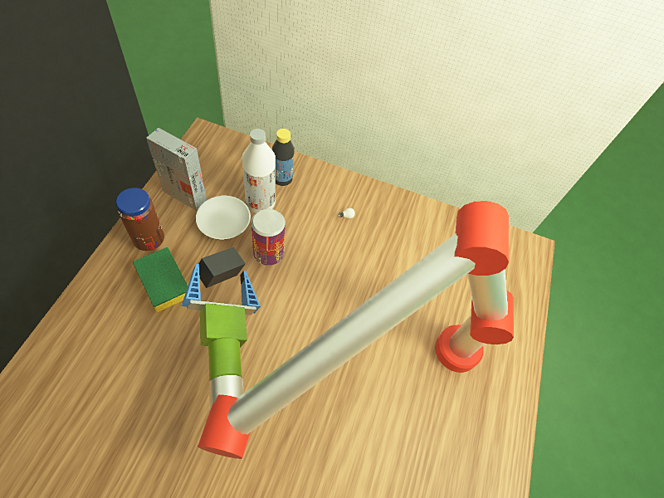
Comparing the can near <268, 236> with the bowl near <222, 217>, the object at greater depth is the bowl.
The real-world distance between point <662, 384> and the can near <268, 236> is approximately 75.0 in.
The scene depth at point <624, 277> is 85.6 in.
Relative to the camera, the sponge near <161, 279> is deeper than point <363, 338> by 11.3 in.
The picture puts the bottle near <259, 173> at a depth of 36.8 in.
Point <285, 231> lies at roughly 40.7 in from the camera.
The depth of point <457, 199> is 52.1 in.
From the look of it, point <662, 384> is 75.2 in from the camera.
